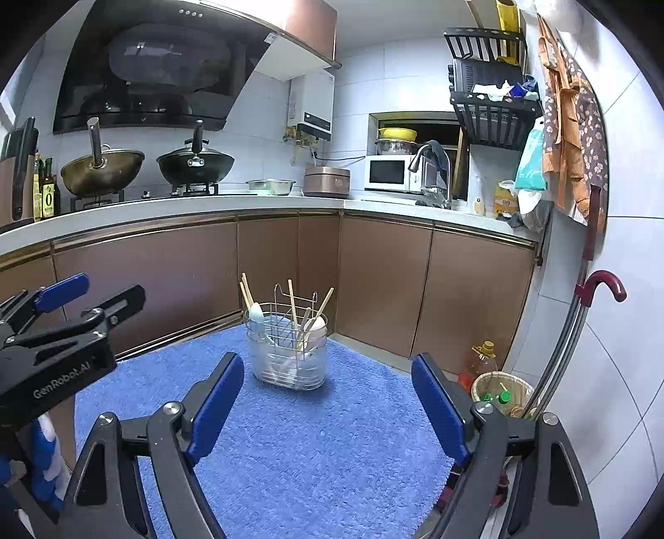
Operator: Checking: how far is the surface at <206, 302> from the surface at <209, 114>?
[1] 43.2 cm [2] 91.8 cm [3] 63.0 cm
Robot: 2
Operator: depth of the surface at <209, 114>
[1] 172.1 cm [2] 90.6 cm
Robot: 2
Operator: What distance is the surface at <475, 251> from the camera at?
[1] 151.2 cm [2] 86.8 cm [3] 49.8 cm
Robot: 2
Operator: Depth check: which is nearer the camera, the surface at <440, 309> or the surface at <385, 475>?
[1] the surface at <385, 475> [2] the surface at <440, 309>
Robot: 1
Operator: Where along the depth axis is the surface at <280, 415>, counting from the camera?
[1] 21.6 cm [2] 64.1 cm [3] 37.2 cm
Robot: 3
